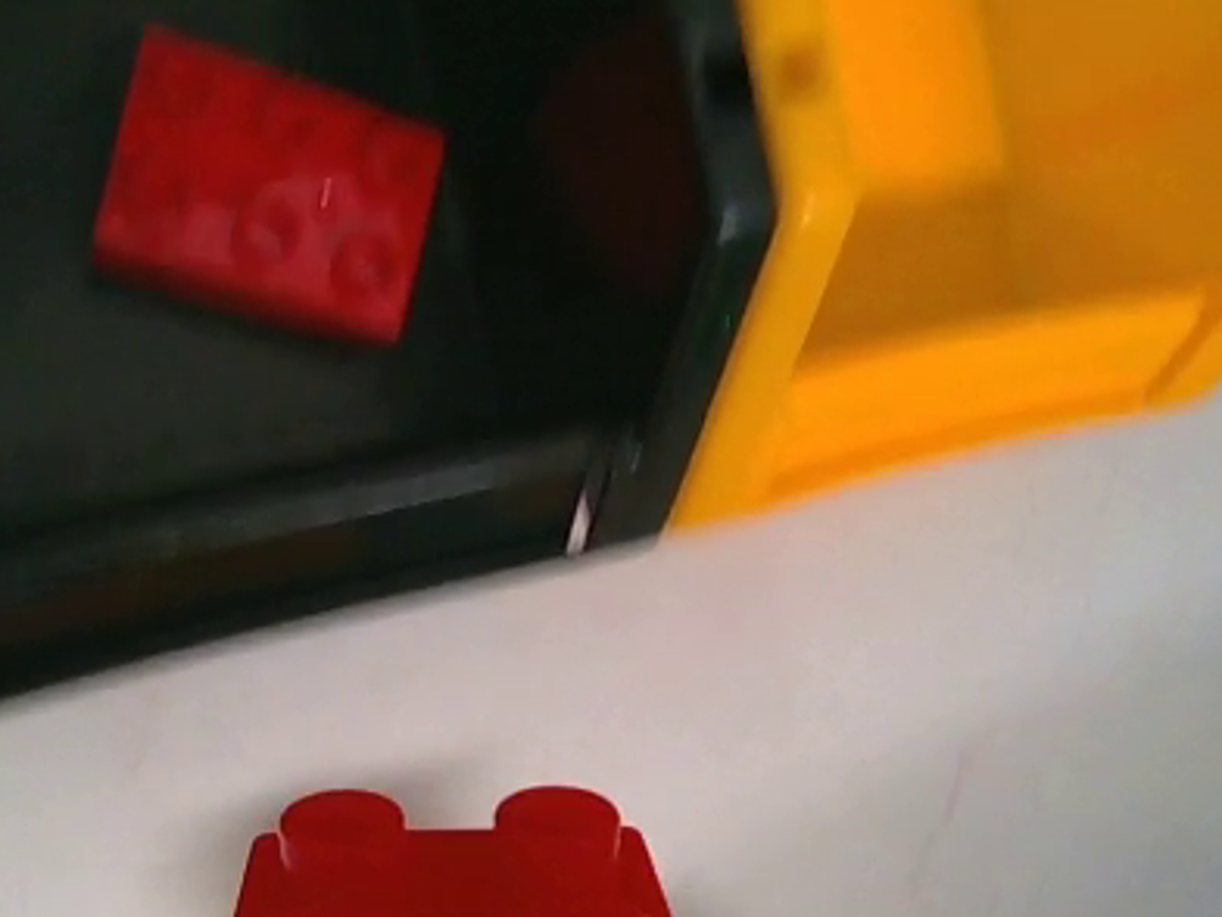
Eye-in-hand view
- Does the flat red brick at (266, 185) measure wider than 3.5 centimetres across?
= Yes.
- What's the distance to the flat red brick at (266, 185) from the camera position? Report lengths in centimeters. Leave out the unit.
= 18.5
